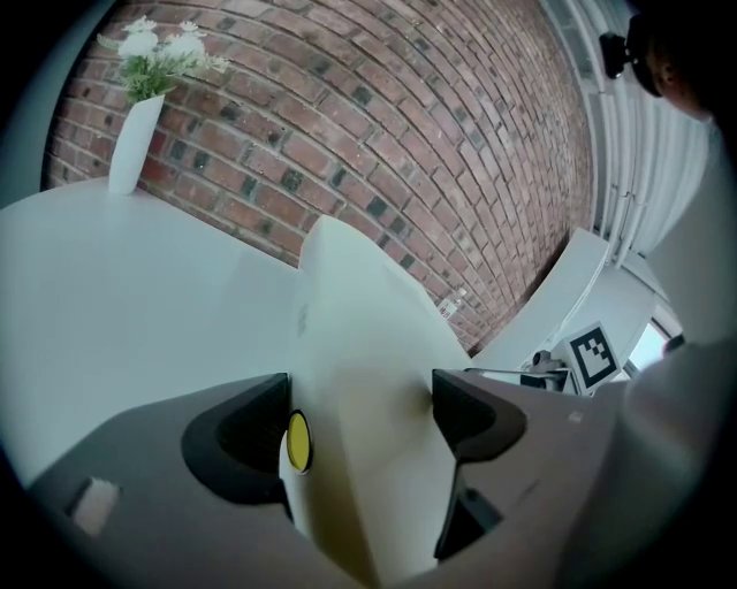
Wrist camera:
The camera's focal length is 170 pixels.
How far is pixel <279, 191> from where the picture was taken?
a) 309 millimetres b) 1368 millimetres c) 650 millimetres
a
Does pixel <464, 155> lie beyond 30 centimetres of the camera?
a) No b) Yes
b
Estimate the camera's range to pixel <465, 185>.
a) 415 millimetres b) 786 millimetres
a
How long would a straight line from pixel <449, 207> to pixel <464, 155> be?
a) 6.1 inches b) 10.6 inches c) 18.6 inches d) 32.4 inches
a
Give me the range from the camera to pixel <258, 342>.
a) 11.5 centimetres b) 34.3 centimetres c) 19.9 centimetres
c
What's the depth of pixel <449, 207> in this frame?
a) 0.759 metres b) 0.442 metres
b
